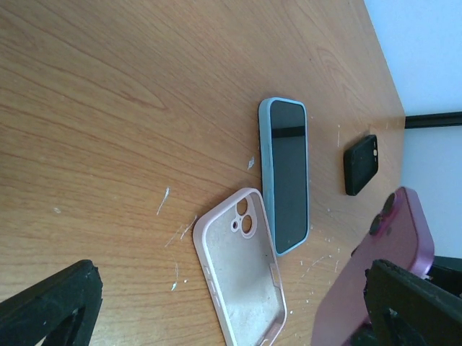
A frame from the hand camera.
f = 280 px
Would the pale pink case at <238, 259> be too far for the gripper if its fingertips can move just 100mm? yes
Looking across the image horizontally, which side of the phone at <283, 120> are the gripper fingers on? left
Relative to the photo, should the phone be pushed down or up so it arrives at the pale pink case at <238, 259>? down
